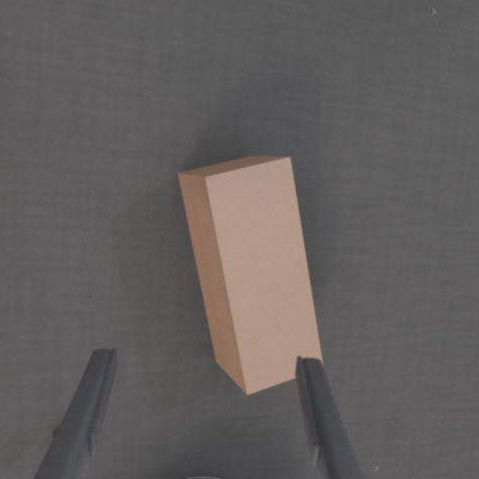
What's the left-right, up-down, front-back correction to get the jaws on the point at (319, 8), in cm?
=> Travel 4.8 centimeters to the right, 9.1 centimeters up and 14.2 centimeters forward.
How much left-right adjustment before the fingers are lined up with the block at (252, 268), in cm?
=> From here, 1.7 centimeters to the right.
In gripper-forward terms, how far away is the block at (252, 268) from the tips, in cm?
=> Approx. 5.8 centimeters.
